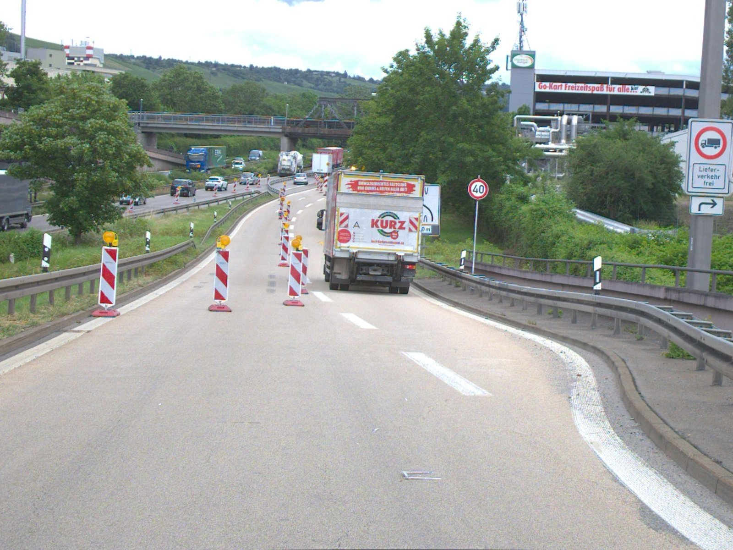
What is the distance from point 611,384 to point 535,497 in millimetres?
8146

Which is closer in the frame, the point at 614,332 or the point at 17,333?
the point at 17,333

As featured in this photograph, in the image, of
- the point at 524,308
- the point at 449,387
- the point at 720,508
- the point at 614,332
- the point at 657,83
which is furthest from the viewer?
the point at 524,308

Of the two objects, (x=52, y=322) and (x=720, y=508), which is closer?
(x=720, y=508)

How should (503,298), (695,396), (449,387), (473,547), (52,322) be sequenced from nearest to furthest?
(473,547) < (695,396) < (449,387) < (52,322) < (503,298)

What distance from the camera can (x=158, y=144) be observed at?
69.7 metres

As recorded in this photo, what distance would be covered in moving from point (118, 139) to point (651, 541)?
61.8 meters

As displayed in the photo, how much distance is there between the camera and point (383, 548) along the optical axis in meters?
7.93

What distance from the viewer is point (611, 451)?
12.0m

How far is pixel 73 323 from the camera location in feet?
80.1

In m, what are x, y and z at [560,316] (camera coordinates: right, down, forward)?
(3.95, 0.84, 31.94)

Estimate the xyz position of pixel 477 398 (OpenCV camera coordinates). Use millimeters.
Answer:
(1115, 1227, 15738)

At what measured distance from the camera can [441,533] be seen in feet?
27.8

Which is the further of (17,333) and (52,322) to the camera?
(52,322)

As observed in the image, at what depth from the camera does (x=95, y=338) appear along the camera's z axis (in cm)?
2210

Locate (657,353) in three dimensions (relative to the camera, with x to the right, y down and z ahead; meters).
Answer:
(3.96, 1.06, 21.32)

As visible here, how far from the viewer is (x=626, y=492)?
9968mm

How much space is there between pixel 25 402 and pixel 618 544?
7.41m

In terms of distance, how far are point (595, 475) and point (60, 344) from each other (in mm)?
11745

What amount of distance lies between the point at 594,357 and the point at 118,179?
1995 inches

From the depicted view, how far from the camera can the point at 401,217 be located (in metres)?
44.8

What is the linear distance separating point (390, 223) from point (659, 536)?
36.3 m

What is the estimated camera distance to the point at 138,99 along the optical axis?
6903 centimetres
